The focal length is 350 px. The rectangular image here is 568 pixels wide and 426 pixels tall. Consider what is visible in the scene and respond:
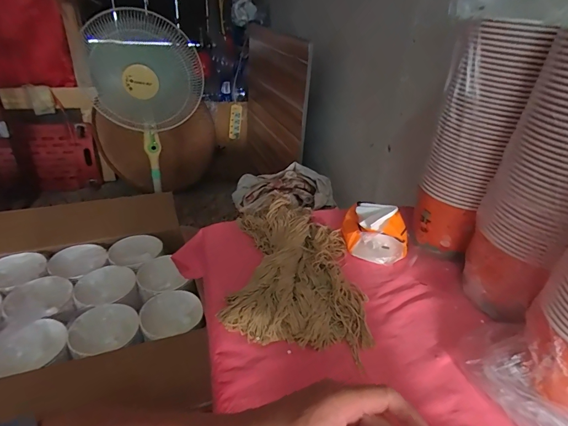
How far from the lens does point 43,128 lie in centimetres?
209.2

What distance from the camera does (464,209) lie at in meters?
0.65

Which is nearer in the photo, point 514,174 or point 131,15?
point 514,174

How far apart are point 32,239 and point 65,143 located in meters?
1.13

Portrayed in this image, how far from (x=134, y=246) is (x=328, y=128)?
42.30 inches

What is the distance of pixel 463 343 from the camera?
1.752 feet

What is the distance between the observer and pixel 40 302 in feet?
3.20

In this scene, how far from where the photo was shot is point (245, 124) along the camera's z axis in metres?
2.34

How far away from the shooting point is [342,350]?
0.52 m

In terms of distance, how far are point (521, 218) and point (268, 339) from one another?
404 millimetres

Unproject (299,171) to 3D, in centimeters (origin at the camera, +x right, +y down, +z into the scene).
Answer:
(5.9, -16.0, 136.7)

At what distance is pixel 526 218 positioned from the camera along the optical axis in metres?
0.49

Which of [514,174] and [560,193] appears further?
[514,174]

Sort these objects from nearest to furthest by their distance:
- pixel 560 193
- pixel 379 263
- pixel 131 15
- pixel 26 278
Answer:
1. pixel 560 193
2. pixel 379 263
3. pixel 26 278
4. pixel 131 15

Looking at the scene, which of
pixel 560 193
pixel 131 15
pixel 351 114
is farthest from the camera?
pixel 351 114

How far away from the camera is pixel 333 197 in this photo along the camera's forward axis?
4.671ft

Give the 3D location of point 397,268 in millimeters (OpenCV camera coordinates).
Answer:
(219, 107, 681)

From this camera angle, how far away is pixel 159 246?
118.4cm

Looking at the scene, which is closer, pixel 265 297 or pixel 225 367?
pixel 225 367

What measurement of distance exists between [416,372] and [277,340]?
202 millimetres

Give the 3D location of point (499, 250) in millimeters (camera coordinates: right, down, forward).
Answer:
(335, 59, 545)

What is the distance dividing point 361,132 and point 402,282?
120.2 centimetres

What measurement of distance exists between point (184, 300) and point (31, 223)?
0.70 metres
